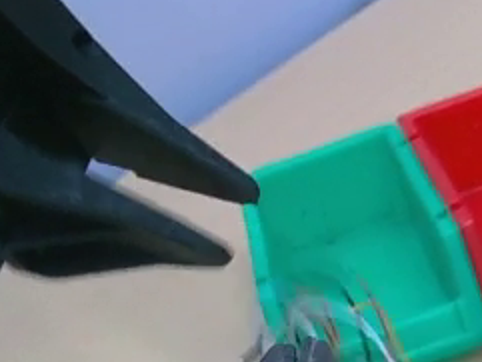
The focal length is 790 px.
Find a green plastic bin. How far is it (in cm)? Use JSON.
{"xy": [349, 219], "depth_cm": 58.7}
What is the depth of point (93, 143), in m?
0.289
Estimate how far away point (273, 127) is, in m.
0.769
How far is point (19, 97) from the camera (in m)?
0.270
